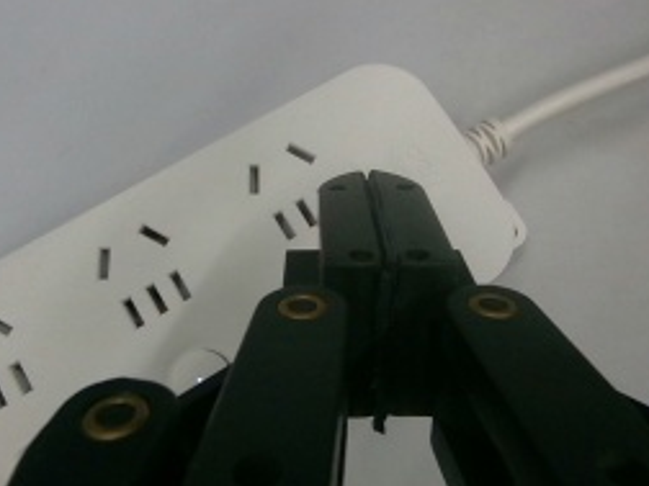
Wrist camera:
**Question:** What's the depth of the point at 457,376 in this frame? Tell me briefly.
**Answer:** Approximately 0.070 m.

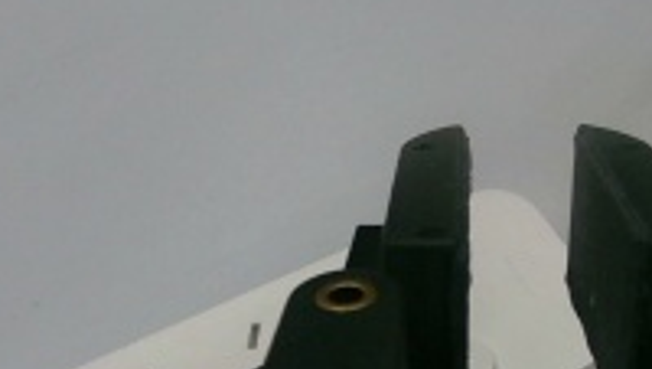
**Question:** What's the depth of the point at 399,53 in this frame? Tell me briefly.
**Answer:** Approximately 0.313 m.

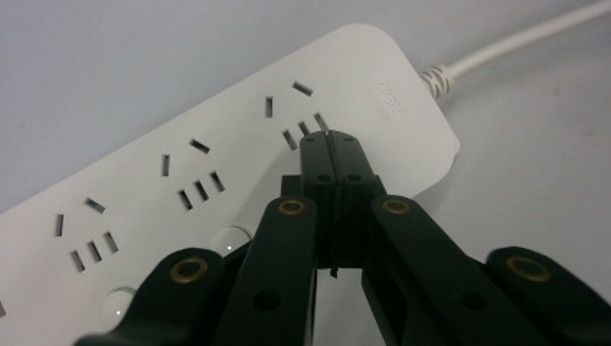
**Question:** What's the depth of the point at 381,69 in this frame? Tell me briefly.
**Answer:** Approximately 0.114 m.

